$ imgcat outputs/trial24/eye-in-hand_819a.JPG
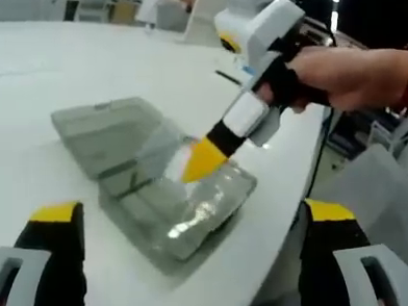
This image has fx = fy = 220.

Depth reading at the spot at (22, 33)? Approx. 0.511 m.
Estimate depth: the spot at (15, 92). Approx. 0.290 m.
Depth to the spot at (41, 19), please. Approx. 0.805 m.
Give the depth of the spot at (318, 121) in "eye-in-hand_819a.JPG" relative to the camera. Approx. 0.816 m.
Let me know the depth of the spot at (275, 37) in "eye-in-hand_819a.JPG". Approx. 0.156 m.
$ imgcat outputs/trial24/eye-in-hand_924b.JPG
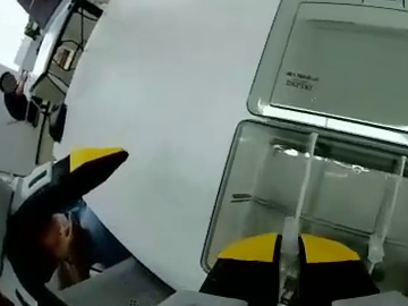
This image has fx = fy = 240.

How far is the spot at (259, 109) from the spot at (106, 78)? Approx. 0.368 m.
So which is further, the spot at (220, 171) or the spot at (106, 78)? The spot at (106, 78).
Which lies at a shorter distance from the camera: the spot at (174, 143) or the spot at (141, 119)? The spot at (174, 143).
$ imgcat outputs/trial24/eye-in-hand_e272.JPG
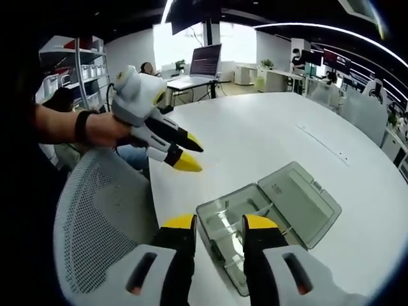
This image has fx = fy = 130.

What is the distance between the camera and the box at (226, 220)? Approx. 0.229 m.
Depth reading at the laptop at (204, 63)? Approx. 0.784 m.
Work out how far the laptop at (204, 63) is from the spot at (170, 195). Approx. 0.888 m.
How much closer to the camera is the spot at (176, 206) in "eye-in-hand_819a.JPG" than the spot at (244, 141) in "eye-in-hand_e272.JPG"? 0.147 m.
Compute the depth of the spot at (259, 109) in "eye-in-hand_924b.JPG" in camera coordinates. Approx. 0.162 m.
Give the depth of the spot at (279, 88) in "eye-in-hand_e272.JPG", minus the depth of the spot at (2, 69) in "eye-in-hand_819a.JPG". 3.608 m.
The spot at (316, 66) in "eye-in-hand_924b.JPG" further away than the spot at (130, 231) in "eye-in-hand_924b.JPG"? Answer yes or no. No.
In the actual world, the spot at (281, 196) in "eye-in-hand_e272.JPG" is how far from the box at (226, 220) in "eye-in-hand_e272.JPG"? Approx. 0.112 m.
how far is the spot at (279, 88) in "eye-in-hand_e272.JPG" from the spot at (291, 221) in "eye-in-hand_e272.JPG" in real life Approx. 5.011 m.
